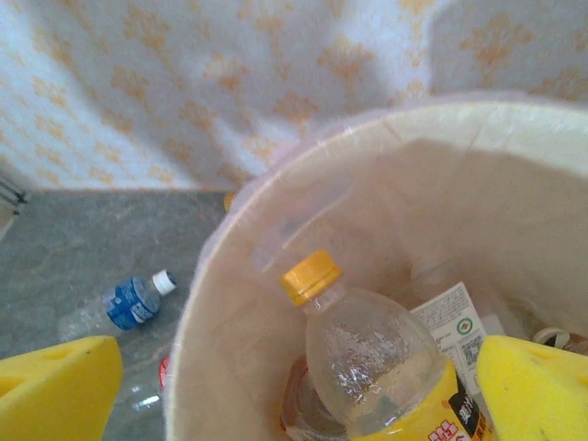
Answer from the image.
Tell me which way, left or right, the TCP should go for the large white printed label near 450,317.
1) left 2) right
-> 2
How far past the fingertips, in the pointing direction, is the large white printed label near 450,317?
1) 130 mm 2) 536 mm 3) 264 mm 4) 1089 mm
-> 1
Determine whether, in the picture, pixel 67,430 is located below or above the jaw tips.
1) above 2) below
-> 2
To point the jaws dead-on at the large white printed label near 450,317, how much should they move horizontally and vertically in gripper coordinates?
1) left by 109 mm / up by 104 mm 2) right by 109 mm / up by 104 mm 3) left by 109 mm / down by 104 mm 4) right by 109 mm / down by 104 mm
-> 4
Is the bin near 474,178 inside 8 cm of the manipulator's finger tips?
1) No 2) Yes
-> 1
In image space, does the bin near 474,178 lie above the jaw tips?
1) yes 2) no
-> 1
